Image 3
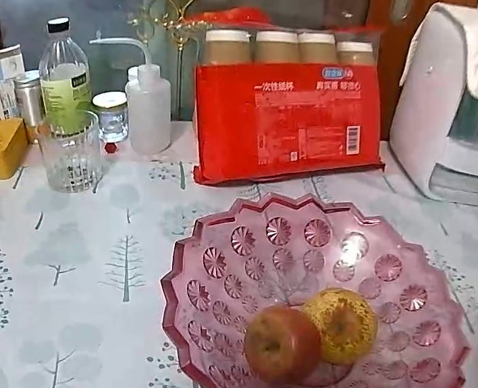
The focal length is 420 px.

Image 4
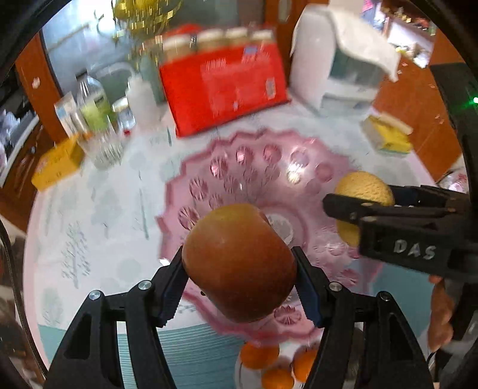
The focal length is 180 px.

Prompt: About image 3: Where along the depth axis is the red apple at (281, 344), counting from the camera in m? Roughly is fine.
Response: Maybe 0.30 m.

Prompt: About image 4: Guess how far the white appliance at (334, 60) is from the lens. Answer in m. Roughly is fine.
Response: Close to 0.26 m.

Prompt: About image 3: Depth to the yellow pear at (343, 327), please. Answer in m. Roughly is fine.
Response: I'd estimate 0.33 m.

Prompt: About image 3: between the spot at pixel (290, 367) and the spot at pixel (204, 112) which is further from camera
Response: I'd go with the spot at pixel (204, 112).

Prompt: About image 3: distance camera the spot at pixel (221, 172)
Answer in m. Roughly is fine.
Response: Looks like 0.53 m.

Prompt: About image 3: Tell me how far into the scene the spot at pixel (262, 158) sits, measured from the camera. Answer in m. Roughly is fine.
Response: Its depth is about 0.53 m.

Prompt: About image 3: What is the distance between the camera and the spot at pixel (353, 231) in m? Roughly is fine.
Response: Around 0.44 m.

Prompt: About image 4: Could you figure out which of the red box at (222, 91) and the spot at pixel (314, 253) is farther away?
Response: My answer is the red box at (222, 91).

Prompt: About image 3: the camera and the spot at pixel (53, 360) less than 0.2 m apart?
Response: No

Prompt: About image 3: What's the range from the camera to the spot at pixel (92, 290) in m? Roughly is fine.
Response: 0.39 m from the camera.

